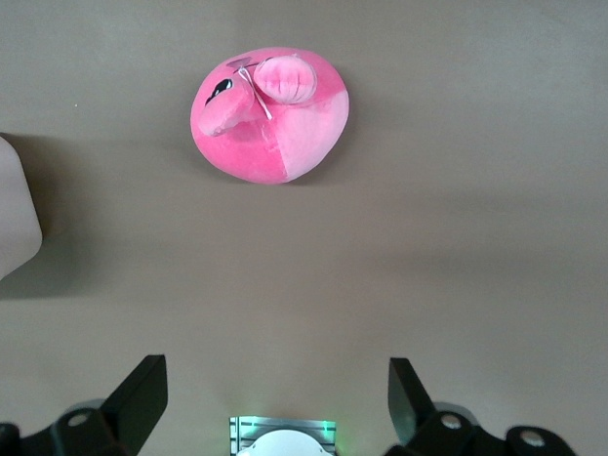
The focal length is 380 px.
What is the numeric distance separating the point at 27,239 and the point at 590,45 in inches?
31.58

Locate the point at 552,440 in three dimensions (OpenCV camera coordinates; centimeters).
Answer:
(6.2, 5.3, 9.3)

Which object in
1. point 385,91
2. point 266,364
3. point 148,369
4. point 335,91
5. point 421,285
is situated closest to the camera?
point 148,369

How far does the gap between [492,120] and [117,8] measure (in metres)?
0.512

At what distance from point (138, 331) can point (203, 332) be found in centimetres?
11.1

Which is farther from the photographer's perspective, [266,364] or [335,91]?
[266,364]

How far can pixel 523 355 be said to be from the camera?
2.079ft

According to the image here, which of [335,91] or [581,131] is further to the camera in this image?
[581,131]

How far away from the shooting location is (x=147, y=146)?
0.533 meters

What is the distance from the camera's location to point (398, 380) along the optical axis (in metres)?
0.131

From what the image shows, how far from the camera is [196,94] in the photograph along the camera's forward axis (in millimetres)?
474

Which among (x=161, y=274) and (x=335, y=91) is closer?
(x=335, y=91)

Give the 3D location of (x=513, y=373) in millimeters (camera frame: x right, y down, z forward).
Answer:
(364, 252, 646)

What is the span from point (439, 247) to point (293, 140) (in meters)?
0.303

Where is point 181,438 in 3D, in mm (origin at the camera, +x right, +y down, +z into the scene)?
(-233, 400, 711)

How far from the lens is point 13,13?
48.1 centimetres

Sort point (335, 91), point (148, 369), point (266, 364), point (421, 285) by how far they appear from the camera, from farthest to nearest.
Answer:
point (266, 364) > point (421, 285) > point (335, 91) > point (148, 369)

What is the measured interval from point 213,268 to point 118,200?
172mm

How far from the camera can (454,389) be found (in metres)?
0.660

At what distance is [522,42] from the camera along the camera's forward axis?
1.570 ft

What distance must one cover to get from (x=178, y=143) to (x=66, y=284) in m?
0.306

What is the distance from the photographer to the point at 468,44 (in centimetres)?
48.1

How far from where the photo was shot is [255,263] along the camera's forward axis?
1.930 ft
